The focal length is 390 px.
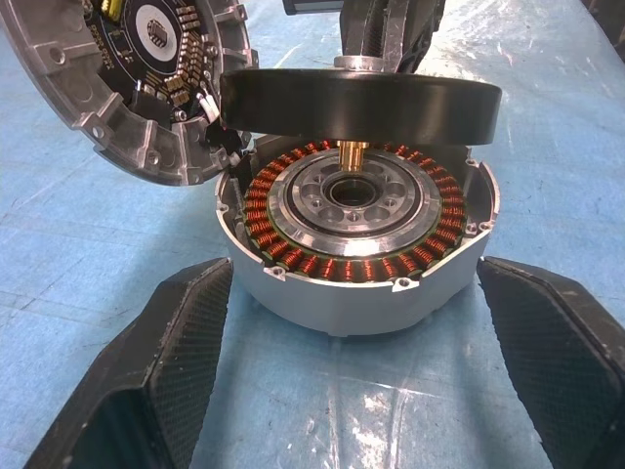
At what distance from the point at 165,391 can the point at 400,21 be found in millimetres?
132

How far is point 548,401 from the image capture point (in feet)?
0.245

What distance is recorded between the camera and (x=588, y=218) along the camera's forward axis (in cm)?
15.9

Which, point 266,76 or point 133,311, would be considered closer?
point 266,76

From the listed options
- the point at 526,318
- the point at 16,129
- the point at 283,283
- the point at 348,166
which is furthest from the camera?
the point at 16,129

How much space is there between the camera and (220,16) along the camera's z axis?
0.451 ft

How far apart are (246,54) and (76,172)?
12.3 cm

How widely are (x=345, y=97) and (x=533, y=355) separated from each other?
0.068 metres

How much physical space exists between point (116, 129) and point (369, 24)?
0.094 m

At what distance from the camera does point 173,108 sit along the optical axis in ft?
0.400

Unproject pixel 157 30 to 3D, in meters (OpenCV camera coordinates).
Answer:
(-0.048, -0.063, 0.116)

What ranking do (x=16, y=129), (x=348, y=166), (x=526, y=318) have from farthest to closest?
(x=16, y=129), (x=348, y=166), (x=526, y=318)

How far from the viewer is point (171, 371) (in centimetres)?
6.6

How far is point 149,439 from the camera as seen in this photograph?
62mm

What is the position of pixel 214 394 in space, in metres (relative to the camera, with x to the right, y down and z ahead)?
(-0.030, 0.048, 0.116)

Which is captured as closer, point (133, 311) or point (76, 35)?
point (76, 35)

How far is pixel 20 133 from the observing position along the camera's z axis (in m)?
0.242

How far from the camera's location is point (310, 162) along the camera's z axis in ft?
0.490

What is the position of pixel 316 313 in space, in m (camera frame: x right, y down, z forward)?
(0.001, 0.022, 0.108)

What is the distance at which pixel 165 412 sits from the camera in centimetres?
6.3

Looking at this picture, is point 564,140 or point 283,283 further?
point 564,140

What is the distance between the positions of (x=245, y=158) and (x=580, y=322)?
0.117m

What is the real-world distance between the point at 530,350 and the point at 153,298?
0.079 metres
